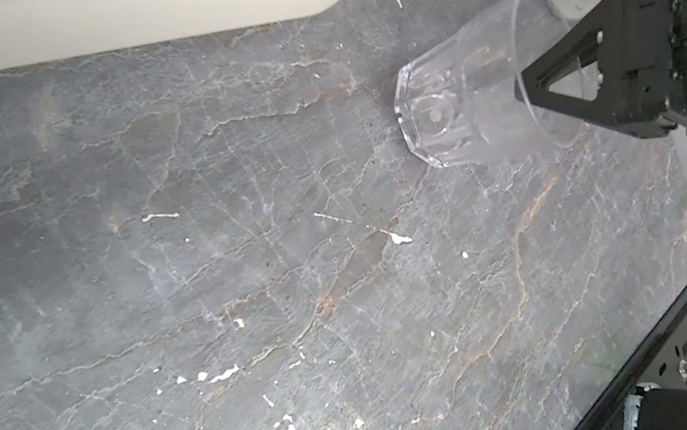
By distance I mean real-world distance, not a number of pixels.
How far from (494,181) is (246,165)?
18.5 centimetres

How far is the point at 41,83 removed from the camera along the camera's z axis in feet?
0.79

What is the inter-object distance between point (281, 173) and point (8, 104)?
11.5 centimetres

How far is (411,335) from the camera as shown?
1.024 ft

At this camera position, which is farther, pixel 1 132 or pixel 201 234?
pixel 201 234

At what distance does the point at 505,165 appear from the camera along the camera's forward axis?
38.4 centimetres

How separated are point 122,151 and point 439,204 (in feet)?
0.61

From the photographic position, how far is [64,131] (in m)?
0.24

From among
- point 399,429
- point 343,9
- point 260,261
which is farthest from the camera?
point 343,9

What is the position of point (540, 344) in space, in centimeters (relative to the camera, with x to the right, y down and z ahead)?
(14.9, 9.1, 37.0)

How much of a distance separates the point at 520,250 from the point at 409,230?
0.11 metres

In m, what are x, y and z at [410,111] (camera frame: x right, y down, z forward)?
(0.046, -0.061, 0.340)

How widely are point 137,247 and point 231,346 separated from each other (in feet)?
0.19

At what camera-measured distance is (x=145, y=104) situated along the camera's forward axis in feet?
0.85

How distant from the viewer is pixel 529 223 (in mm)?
386

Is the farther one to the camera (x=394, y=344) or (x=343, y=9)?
(x=343, y=9)

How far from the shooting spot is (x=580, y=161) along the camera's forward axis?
0.44m

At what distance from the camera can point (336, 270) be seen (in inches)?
11.58

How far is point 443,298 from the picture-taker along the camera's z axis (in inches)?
12.97

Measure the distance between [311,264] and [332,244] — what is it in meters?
0.02

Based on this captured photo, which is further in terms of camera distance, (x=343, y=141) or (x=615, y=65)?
(x=343, y=141)

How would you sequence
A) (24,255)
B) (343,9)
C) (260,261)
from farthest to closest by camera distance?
1. (343,9)
2. (260,261)
3. (24,255)

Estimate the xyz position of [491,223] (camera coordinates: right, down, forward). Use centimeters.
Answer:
(10.9, 0.7, 36.6)
